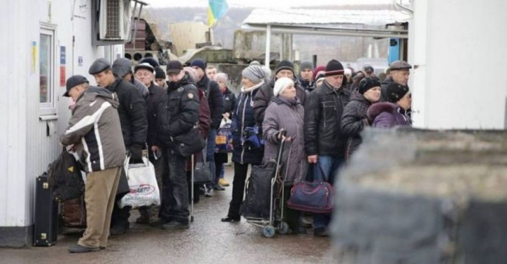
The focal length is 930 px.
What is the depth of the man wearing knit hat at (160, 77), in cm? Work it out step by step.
Opposite edges: (159, 66), (161, 87)
Physical span ≈ 28.4 cm
Apparent span = √((161 - 159)² + (87 - 66)²) = 21 px
Depth = focal length · physical span / apparent span = 930 · 28.4 / 21 = 1257.7 cm
